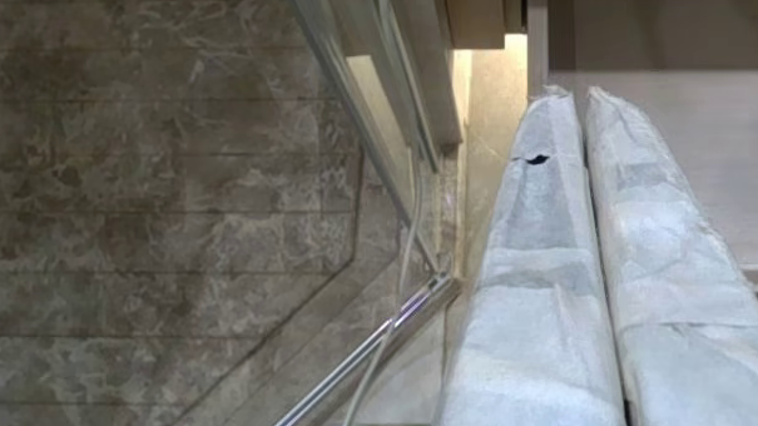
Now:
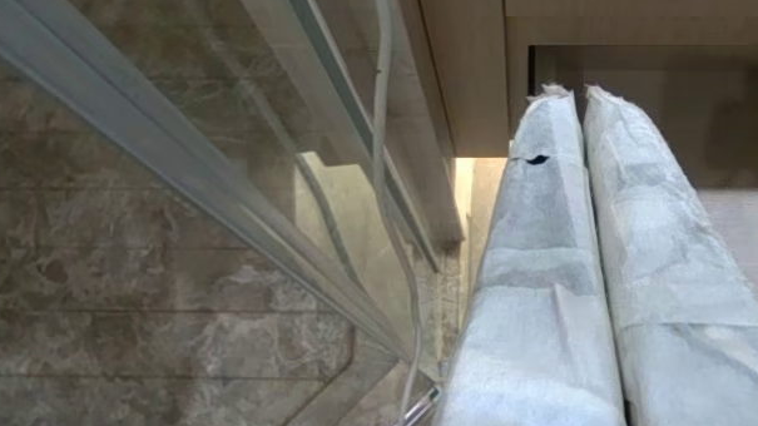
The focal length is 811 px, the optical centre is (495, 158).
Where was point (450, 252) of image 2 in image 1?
[448, 154]
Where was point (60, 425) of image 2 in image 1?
[76, 317]
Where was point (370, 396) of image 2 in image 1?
[371, 287]
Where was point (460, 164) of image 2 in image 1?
[458, 58]
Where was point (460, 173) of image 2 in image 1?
[458, 68]
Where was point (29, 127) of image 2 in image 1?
[44, 44]
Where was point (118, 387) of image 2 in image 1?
[131, 282]
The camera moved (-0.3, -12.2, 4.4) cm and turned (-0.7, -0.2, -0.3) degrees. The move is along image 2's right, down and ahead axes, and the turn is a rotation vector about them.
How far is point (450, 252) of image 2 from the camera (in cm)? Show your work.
Same point in image 1: (448, 154)
Lens distortion: small
With the camera's turn undone = (448, 154) rotated by (0.7, 0.2, 0.3) degrees = (451, 144)
Parallax in y = 144 - 252 = -108 px
Pixels from centre = 144 - 158 = -14 px
Depth = (focal length × move down - pixels from centre × move ahead) / parallax = (811 × (-12.2) - (-14) × 4.4) / (-108) = (-9894.2 - (-61.6)) / (-108) = -9832.6 / (-108) = 91.0 cm
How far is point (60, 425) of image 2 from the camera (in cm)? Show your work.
Same point in image 1: (76, 317)
Lens distortion: small
With the camera's turn undone = (76, 317) rotated by (0.7, 0.2, 0.3) degrees = (80, 304)
Parallax in y = 304 - 425 = -121 px
Pixels from centre = 304 - 158 = 146 px
Depth = (focal length × move down - pixels from centre × move ahead) / parallax = (811 × (-12.2) - 146 × 4.4) / (-121) = (-9894.2 - 642.4) / (-121) = -10536.6 / (-121) = 87.1 cm
